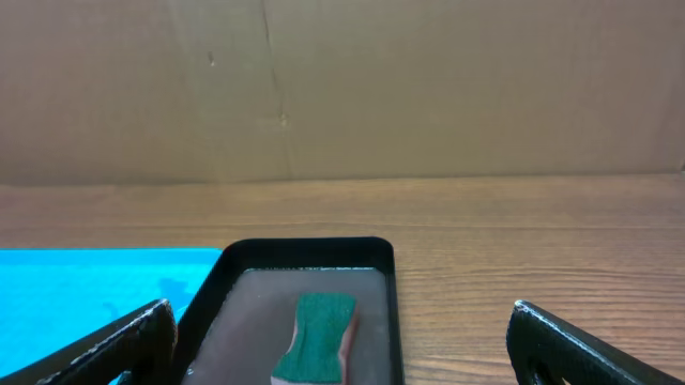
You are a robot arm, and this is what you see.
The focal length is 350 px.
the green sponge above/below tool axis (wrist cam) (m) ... 0.16 down
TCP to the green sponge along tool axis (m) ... 0.11
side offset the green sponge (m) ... 0.02 to the left
